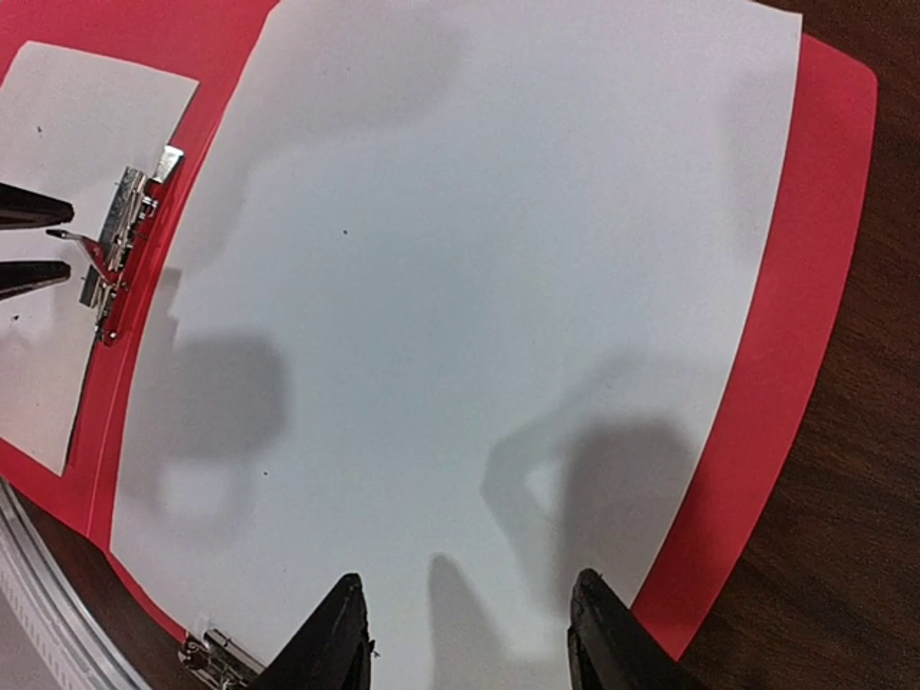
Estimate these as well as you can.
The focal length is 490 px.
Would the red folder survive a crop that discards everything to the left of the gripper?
No.
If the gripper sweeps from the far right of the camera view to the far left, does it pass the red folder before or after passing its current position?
After.
